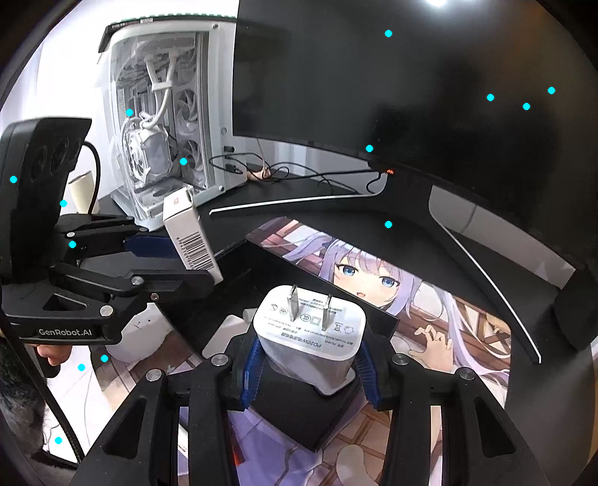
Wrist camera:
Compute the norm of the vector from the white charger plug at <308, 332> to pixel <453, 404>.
6.2cm
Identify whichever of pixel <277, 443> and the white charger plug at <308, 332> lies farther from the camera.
Pixel <277, 443>
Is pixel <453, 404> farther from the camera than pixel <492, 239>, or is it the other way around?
Pixel <492, 239>
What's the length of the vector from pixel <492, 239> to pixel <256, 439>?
53.8cm
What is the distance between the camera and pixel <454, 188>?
21.7cm
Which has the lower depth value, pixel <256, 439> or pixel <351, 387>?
Pixel <256, 439>
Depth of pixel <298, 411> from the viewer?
16.9cm
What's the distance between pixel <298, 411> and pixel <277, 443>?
3.6cm
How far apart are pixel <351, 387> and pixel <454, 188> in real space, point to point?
23.8cm
